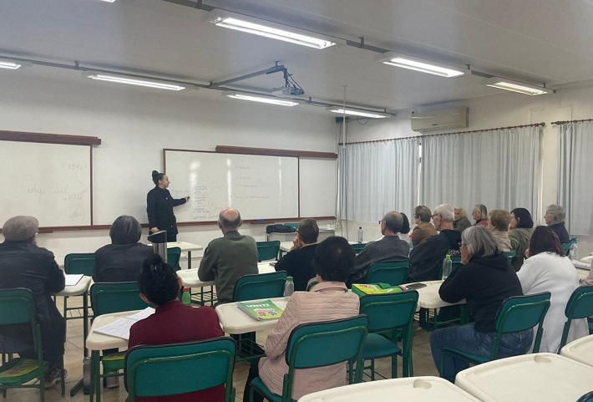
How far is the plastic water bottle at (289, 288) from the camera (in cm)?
343.2
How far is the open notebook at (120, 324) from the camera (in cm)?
250.0
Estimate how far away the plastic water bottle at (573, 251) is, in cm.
559.6
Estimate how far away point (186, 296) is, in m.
2.99
